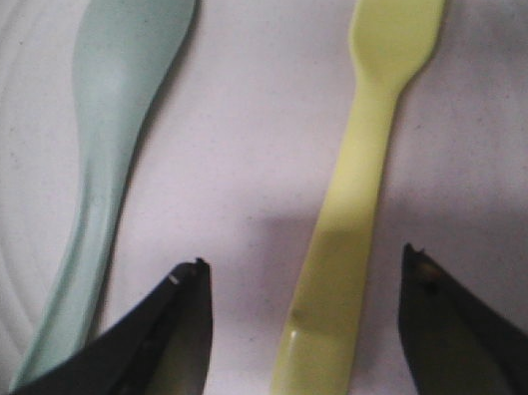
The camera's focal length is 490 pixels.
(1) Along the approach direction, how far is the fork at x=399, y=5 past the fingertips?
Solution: Approximately 5.4 cm.
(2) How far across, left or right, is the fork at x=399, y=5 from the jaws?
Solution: About 2.8 cm right.
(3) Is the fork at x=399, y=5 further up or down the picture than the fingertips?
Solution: In the picture, the fork at x=399, y=5 appears further up.
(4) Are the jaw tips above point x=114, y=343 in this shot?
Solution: Yes.
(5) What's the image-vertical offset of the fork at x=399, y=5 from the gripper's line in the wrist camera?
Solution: You need 6.3 cm up.
